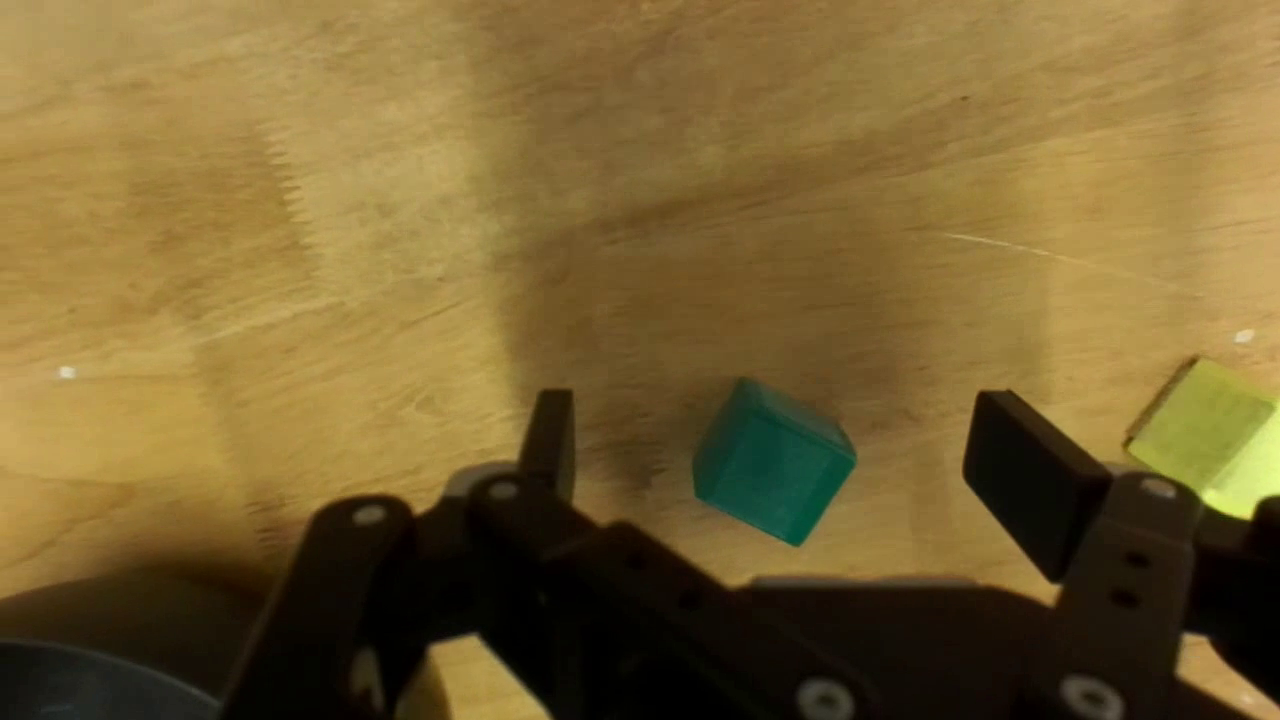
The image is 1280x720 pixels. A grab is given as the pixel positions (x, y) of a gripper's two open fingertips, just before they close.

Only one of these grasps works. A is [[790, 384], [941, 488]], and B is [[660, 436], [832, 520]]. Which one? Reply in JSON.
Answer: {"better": "B", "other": "finger_hits_object"}

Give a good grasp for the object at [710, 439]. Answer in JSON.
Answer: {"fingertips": [[683, 407], [845, 488]]}

